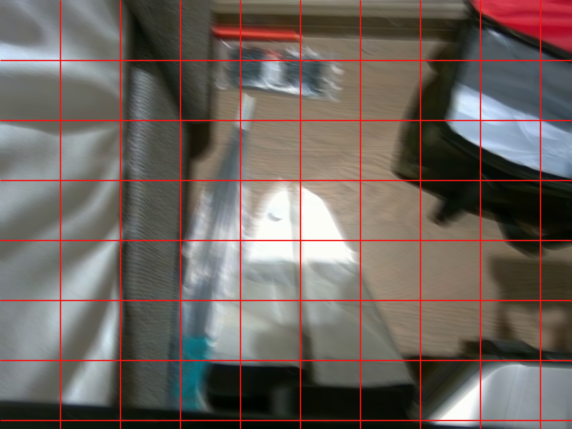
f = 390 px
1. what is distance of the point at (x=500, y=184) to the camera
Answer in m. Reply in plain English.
The point at (x=500, y=184) sits about 0.586 m away.
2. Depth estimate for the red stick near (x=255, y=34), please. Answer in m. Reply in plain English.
The red stick near (x=255, y=34) sits about 0.710 m away.
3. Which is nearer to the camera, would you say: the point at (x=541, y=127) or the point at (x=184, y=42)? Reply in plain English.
That's the point at (x=184, y=42).
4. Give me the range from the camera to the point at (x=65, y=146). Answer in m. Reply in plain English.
Depth: 0.218 m.
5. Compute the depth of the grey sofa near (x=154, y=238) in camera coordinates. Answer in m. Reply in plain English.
The depth is 0.386 m.
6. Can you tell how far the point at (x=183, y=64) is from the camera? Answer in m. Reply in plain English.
Depth: 0.407 m.
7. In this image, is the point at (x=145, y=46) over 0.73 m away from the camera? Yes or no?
No.
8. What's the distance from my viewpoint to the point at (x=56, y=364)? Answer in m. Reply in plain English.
I'd say 0.210 m.
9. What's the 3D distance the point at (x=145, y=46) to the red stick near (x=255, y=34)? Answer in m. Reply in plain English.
The distance is about 0.399 m.
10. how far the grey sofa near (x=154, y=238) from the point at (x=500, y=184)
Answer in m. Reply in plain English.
0.494 m
